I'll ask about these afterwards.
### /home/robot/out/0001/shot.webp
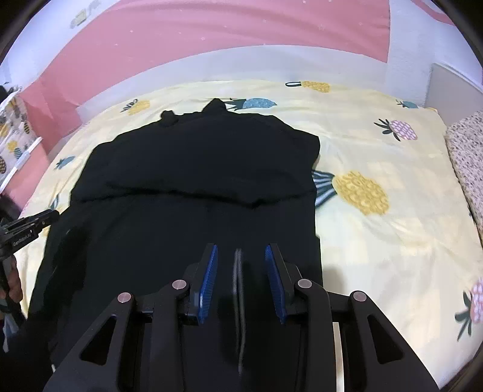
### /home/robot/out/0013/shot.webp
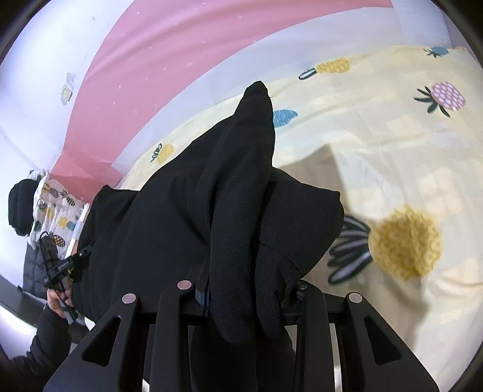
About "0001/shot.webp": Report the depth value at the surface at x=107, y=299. Roughly 16.4 cm.
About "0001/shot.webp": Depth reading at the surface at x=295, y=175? It's roughly 26.2 cm from the lens.
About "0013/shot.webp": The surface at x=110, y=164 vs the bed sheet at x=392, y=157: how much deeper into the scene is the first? 81.1 cm.
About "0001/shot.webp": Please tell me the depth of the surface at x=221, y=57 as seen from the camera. Close to 57.3 cm.
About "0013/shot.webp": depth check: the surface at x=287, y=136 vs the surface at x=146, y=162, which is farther Looks like the surface at x=146, y=162.
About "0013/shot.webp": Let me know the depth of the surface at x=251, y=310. 7.1 cm or so.
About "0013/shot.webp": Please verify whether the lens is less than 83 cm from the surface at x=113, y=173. No
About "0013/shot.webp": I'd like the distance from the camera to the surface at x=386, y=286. Estimated at 13.8 cm.
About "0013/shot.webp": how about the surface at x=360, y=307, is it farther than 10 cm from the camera No
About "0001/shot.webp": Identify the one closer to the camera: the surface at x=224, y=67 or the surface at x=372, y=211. The surface at x=372, y=211 is nearer.
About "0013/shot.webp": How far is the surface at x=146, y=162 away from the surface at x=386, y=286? That's roughly 96.2 cm.
